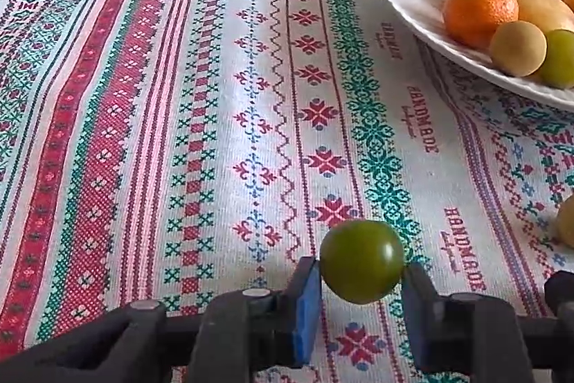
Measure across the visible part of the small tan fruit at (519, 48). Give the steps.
True span ≈ 2.6 cm
Edge pixels: (490, 41), (545, 55)
Span in the image = √((545 − 490)² + (55 − 41)²) = 57 px
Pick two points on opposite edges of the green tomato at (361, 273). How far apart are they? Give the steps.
True span ≈ 2.5 cm
Edge pixels: (361, 219), (361, 304)
Span in the image = 304 − 219 = 85 px
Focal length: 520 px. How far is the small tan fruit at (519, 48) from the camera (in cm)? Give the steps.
Depth = focal length × true span / span in the image = 520 × 2.6 / 57 = 23.7 cm
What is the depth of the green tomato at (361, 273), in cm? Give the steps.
Depth = focal length × true span / span in the image = 520 × 2.5 / 85 = 15.3 cm
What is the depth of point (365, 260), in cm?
14.7
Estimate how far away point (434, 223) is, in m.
0.208
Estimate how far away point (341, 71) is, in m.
0.268
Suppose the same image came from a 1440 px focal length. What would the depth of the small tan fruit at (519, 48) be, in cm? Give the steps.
Depth = focal length × true span / span in the image = 1440 × 2.6 / 57 = 65.7 cm
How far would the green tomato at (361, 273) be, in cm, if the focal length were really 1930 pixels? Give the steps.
Depth = focal length × true span / span in the image = 1930 × 2.5 / 85 = 56.8 cm
